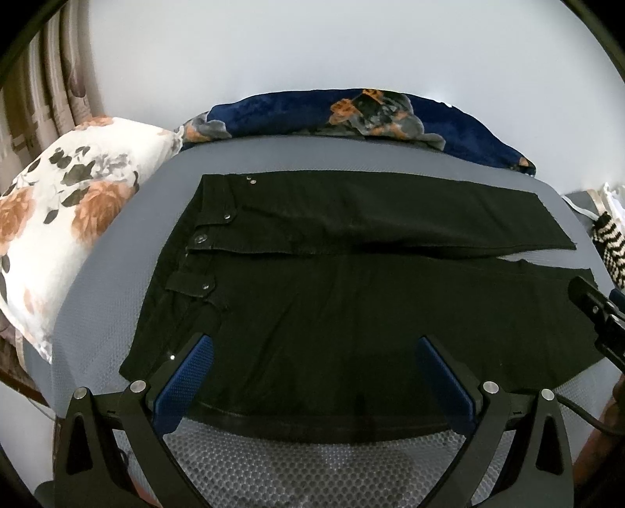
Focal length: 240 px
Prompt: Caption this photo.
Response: A dark garment lies spread on a grey textured surface in front of a two-fingered gripper.

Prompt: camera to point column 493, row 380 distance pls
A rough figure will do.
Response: 7 inches

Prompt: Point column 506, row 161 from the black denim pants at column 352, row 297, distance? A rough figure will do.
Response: 25 inches

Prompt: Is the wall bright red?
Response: No, the wall is a pale whitish colour.

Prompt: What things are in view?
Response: Dark garment, floral pillow, blue floral fabric, grey textured surface, curtain, gripper fingers, black-and-white patterned cloth

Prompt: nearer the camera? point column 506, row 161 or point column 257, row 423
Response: point column 257, row 423

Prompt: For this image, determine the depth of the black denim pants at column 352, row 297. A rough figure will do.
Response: 10 inches

